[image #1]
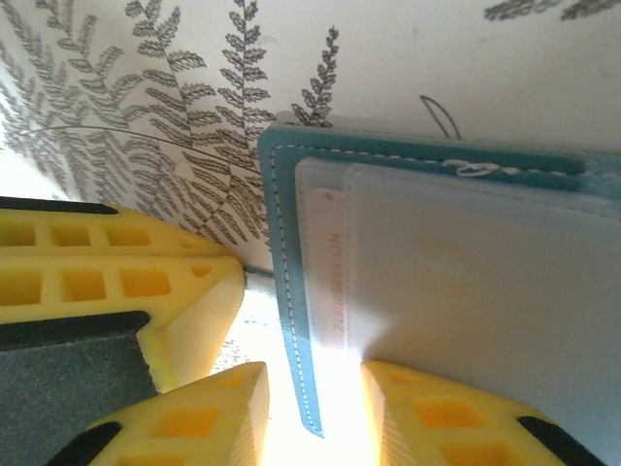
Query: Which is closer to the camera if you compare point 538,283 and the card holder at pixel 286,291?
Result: That's point 538,283.
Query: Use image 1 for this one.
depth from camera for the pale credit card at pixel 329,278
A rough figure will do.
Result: Maybe 84 mm.
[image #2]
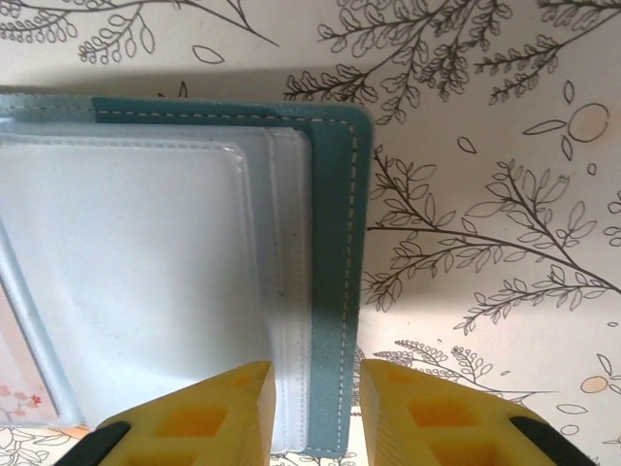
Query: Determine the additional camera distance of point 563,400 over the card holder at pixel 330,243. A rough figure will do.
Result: I'd say 38 mm.
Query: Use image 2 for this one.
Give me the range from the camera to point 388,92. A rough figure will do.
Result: Point 388,92 sits about 83 mm away.
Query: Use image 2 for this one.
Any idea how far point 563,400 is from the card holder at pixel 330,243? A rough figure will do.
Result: About 105 mm apart.
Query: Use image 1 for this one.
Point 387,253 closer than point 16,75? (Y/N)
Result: Y
